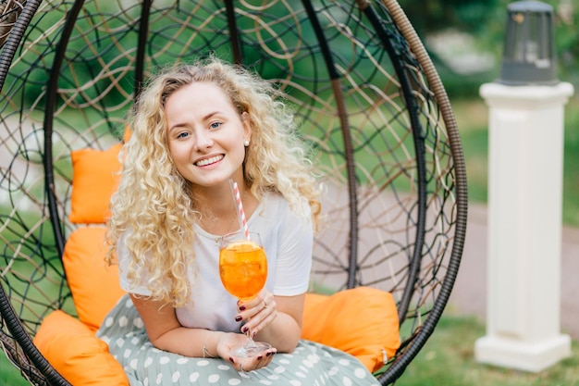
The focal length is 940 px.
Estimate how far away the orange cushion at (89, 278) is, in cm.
285.2
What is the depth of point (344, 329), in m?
2.691
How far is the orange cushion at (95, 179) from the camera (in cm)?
305.5
